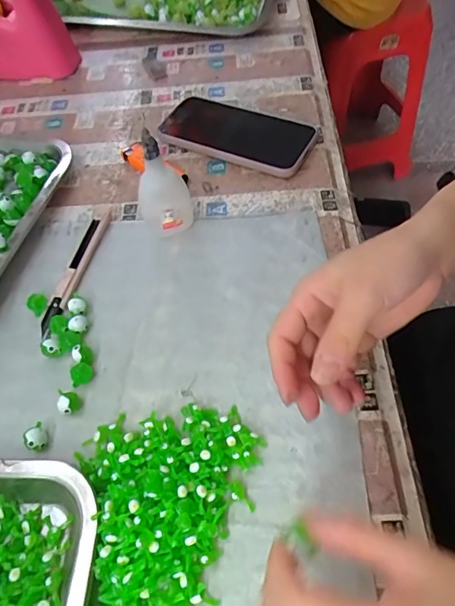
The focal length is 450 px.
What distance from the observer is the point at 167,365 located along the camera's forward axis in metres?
0.34

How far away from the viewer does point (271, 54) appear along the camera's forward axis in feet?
1.89

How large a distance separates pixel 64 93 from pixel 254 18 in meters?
0.27

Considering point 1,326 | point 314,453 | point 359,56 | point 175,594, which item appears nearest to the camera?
point 175,594

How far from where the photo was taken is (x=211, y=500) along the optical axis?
0.894 feet

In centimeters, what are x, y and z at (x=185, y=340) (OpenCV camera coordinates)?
(-3.3, 3.0, 35.3)

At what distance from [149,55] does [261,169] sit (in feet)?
0.92

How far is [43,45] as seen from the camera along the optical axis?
0.63 m

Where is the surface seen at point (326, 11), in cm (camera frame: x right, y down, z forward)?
(24.1, -71.4, 109.5)

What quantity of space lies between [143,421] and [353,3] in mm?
1137

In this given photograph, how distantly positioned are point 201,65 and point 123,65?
4.09 inches

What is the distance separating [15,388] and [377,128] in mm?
1756

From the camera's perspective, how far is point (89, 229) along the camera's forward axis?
415 millimetres

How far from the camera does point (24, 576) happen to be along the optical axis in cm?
26.1

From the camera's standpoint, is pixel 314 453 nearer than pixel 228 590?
No

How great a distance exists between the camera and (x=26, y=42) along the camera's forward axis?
60.7 centimetres

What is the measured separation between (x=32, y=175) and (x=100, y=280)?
0.15 metres

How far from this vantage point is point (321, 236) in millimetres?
399

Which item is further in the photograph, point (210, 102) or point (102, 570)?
point (210, 102)

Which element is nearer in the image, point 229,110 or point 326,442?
point 326,442

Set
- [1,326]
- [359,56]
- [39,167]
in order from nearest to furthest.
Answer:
[1,326]
[39,167]
[359,56]

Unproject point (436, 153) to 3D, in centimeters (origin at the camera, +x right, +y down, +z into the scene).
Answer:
(77.0, -55.2, 165.3)

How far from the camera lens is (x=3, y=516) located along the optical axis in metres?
0.28
